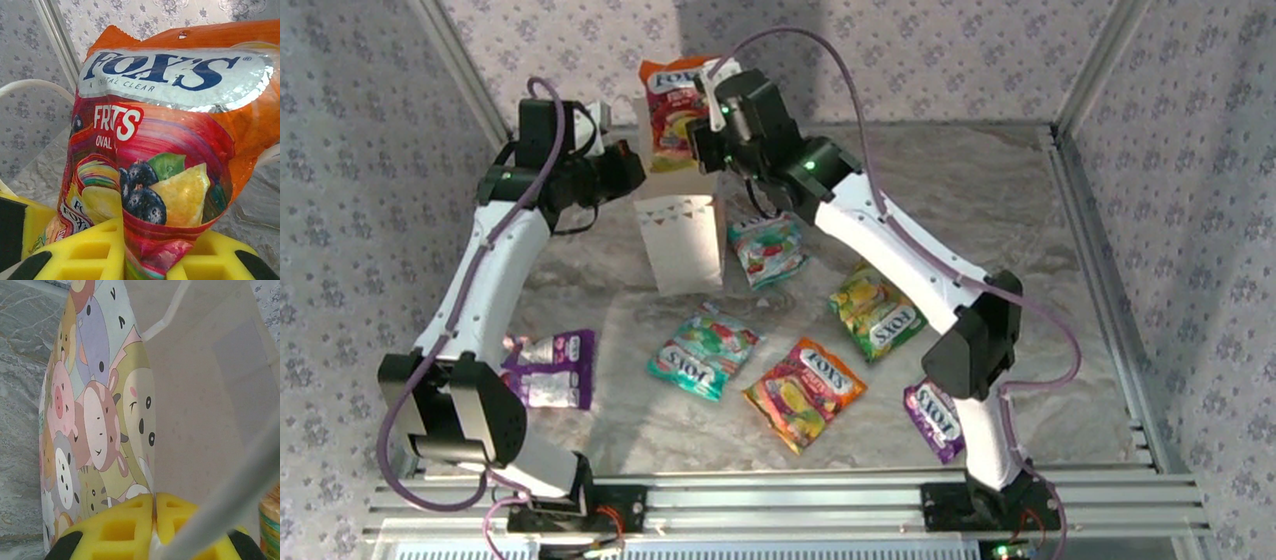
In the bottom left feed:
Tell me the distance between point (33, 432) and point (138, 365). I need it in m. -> 0.292 m.
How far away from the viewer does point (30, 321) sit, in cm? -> 35.9 cm.
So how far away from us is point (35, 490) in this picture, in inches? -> 11.9 in.
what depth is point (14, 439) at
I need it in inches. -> 12.1 in.
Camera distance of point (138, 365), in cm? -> 7.0 cm.
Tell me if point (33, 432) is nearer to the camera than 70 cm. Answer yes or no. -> Yes.
